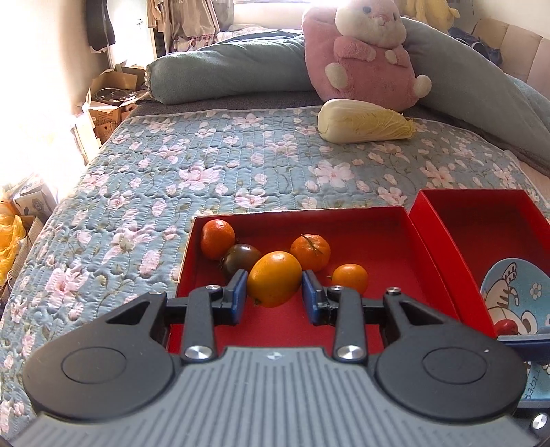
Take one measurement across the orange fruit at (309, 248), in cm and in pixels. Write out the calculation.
Real size ≈ 3.8 cm
Edge pixels: (300, 236), (323, 267)
Size in pixels = sqrt((323 - 300)^2 + (267 - 236)^2) = 39 px
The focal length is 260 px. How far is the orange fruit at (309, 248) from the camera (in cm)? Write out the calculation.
Distance from the camera = focal length * real size / size in pixels = 260 * 3.8 / 39 = 25.3 cm
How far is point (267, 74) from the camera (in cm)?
61.3
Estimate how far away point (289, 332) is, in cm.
20.8
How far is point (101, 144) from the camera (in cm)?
148.1
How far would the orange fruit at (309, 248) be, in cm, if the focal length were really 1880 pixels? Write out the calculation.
Distance from the camera = focal length * real size / size in pixels = 1880 * 3.8 / 39 = 183.2 cm
